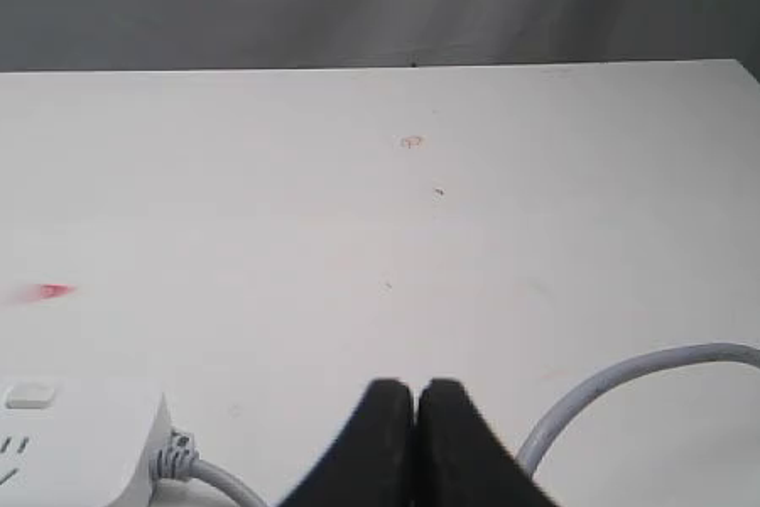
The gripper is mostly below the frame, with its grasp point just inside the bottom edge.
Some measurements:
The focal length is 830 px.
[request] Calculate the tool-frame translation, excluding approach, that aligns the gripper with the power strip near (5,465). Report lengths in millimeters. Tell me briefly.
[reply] Move the gripper 142 mm left and 105 mm down.
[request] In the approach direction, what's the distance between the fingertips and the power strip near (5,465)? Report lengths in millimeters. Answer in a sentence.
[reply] The remaining forward travel before the fingers are even with the power strip near (5,465) is 156 mm.
